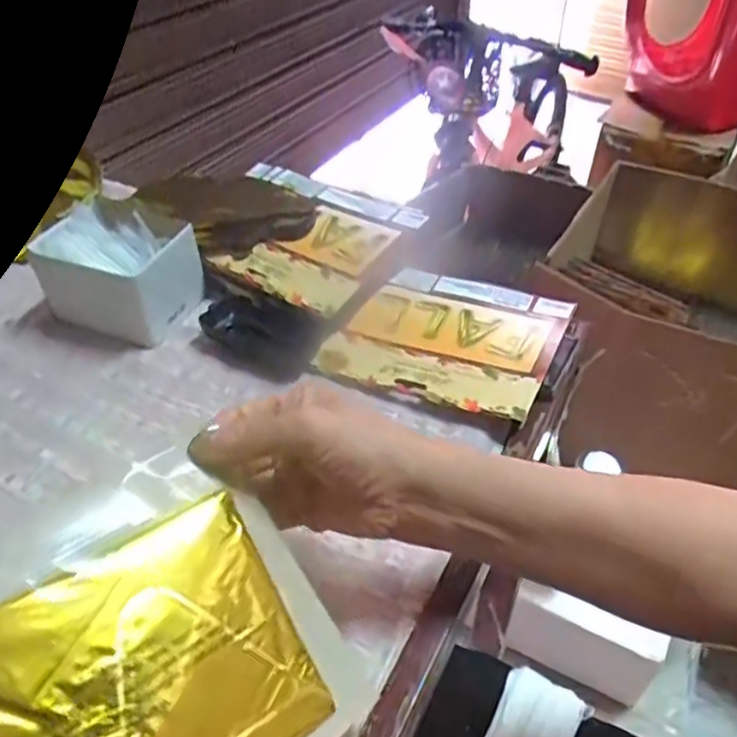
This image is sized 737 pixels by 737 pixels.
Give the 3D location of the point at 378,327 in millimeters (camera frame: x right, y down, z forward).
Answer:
(9, -37, 579)

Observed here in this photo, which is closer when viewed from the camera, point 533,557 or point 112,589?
point 112,589

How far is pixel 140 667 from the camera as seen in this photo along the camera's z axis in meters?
0.28

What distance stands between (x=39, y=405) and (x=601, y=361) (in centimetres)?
74.5

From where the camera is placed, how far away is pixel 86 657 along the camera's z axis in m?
0.27

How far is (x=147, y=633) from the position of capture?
0.943 ft

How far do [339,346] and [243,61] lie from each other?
133.3cm

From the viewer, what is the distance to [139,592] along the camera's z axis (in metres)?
0.29

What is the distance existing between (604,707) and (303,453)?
3.225 feet

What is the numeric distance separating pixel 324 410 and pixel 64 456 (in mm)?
262

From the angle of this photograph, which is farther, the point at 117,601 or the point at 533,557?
the point at 533,557

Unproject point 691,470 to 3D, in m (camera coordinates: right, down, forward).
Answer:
(0.500, 0.158, 0.997)

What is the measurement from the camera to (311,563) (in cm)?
40.5

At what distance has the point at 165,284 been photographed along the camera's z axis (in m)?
0.58

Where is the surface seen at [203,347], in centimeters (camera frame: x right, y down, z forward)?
(-14.9, -1.9, 57.9)

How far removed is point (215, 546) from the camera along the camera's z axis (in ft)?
1.04

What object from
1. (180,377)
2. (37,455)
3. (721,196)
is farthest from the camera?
(721,196)

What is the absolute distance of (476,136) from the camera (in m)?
1.50

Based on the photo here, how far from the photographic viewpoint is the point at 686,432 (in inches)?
37.62

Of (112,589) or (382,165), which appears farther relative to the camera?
(382,165)

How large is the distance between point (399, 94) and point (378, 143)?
21.5cm

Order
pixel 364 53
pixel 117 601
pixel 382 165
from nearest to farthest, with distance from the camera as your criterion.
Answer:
1. pixel 117 601
2. pixel 364 53
3. pixel 382 165

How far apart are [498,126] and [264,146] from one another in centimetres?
68.6
